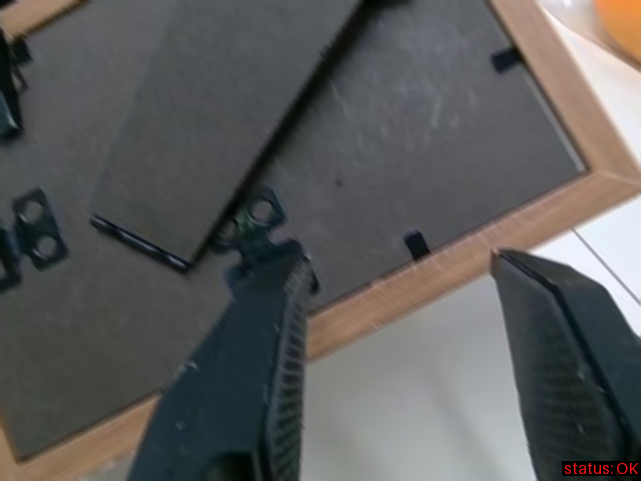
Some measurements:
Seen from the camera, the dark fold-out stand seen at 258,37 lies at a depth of fourteen centimetres.
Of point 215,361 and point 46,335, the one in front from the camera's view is point 215,361.
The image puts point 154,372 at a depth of fourteen centimetres.
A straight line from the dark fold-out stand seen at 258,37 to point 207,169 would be three centimetres long.
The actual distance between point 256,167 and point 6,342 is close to eight centimetres.
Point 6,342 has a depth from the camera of fifteen centimetres.
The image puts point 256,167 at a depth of fourteen centimetres.
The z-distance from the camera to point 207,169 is fourteen centimetres.
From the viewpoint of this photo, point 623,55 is thirty-seven centimetres away.
